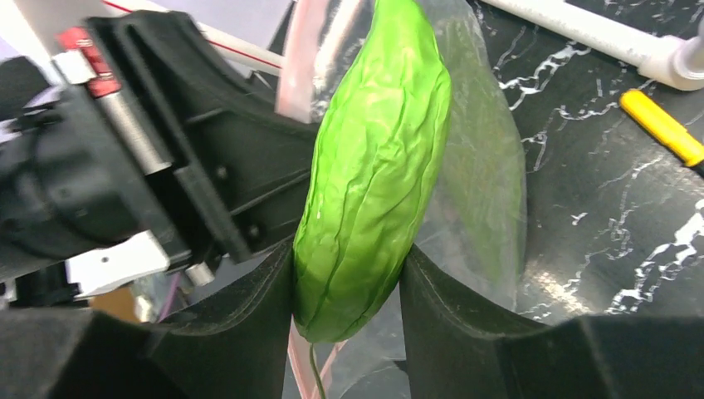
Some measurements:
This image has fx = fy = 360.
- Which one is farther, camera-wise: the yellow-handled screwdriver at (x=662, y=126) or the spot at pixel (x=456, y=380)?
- The yellow-handled screwdriver at (x=662, y=126).
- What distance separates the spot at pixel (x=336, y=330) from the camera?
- 13.5 centimetres.
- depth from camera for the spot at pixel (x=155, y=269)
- 39.1 centimetres.
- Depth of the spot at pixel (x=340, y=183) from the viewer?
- 11.0 centimetres.
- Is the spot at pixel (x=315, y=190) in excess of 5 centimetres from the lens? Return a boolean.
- True
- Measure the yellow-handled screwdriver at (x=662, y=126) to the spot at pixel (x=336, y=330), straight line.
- 34.2 centimetres.
